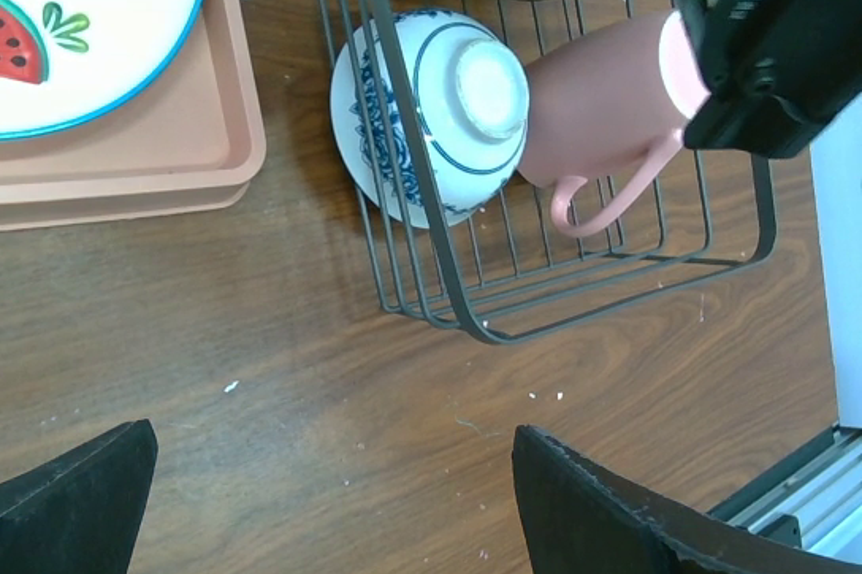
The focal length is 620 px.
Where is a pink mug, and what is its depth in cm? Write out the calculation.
Location: (617, 94)
Edge pixels: (578, 38), (638, 196)
Size in the image = √((638 − 578)² + (196 − 38)²) = 169 px
True size ≈ 9.4 cm
Distance = focal length × true size / size in the image = 620 × 9.4 / 169 = 34.5 cm
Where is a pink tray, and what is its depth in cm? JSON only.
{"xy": [184, 146], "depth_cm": 28.6}
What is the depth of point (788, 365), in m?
0.606
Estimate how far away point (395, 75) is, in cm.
24.5
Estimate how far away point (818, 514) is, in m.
0.625
